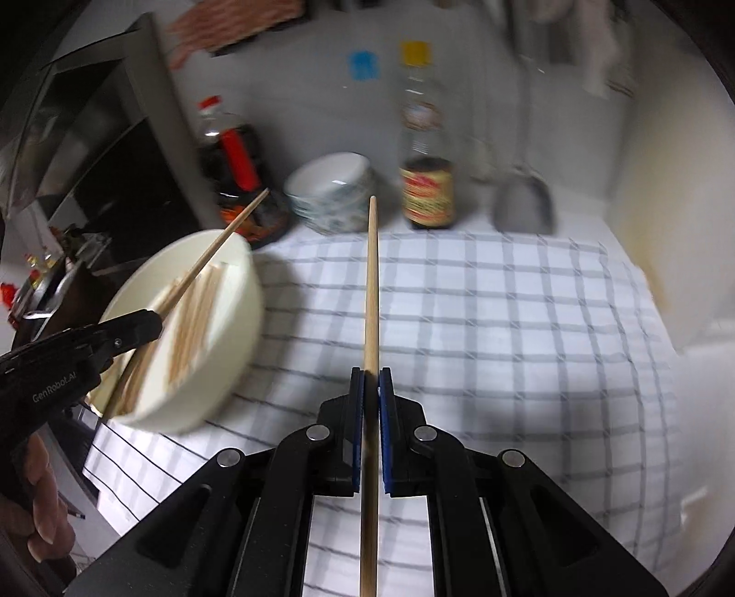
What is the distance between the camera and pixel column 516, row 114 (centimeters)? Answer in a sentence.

The camera sees pixel column 516, row 114 at a depth of 28.0 centimeters.

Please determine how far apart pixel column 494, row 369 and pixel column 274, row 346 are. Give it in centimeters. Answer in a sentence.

The distance from pixel column 494, row 369 to pixel column 274, row 346 is 22.9 centimeters.

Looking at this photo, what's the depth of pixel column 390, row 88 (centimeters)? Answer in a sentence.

Pixel column 390, row 88 lies at roughly 29.6 centimeters from the camera.

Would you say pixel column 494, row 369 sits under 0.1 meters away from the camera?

No

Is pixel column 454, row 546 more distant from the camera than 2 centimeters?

Yes

